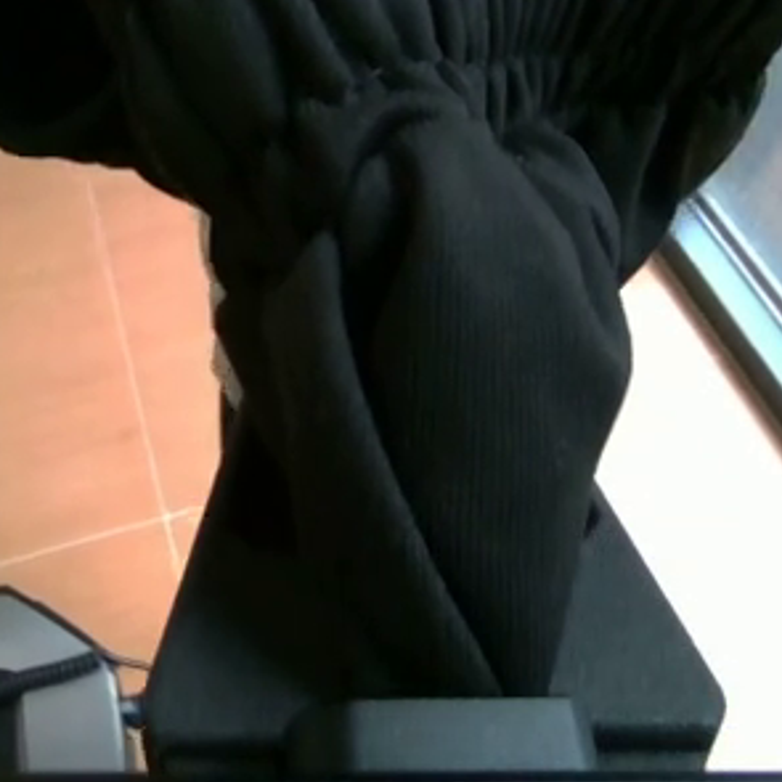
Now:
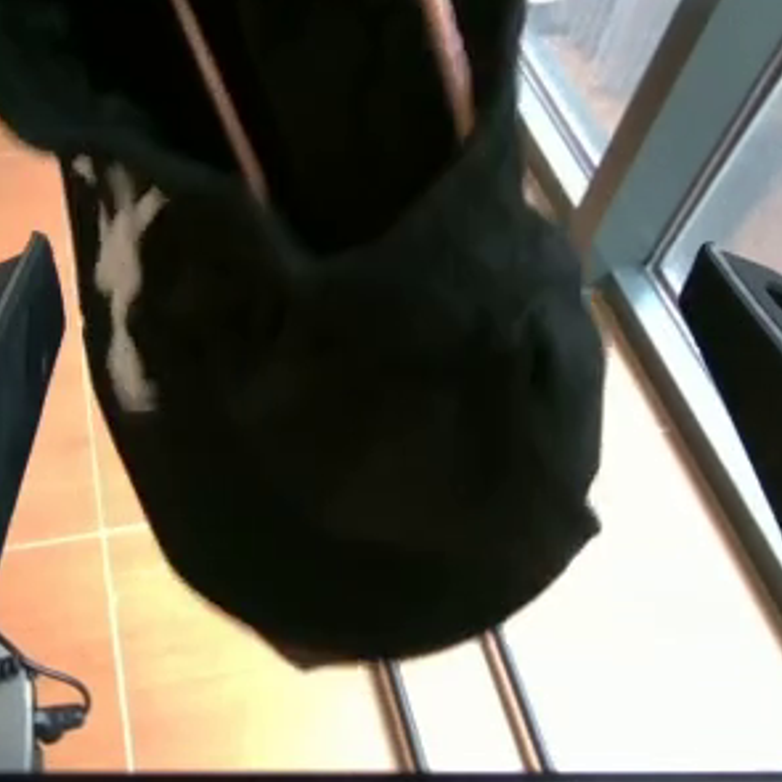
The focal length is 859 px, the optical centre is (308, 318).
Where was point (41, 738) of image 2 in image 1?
[130, 726]
